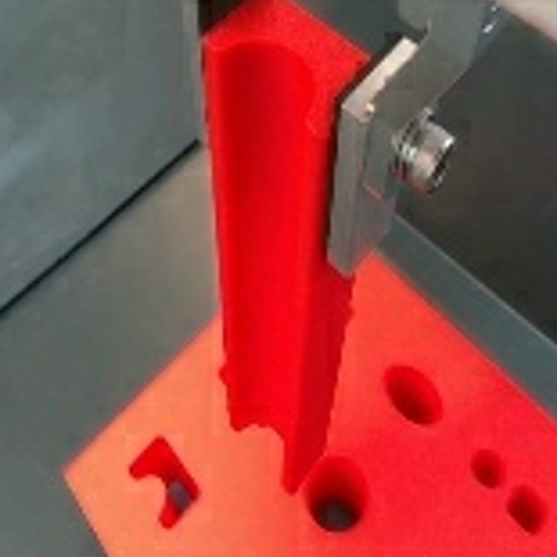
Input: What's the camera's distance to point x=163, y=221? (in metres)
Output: 0.479 metres.
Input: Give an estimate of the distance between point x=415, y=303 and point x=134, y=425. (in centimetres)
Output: 18.8 centimetres.
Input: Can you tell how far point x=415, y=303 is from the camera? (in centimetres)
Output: 37.1 centimetres.
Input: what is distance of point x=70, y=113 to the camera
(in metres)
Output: 0.481 metres.
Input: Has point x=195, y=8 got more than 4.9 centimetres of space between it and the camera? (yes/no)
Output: Yes.
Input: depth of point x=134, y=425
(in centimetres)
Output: 33.8 centimetres.
